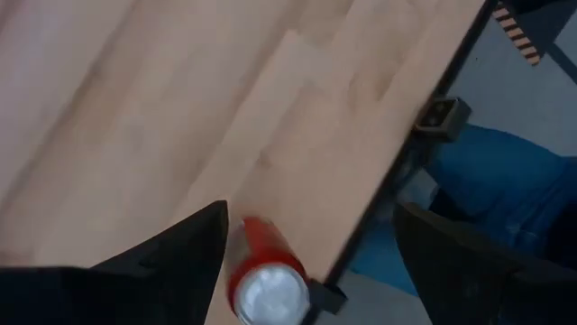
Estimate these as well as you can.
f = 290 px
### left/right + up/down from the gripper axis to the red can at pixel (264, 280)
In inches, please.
left: 1.2, down: 4.0

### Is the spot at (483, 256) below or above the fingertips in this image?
below

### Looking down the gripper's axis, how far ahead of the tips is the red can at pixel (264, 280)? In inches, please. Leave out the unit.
3.2

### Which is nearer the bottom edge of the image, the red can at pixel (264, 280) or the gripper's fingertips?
the red can at pixel (264, 280)

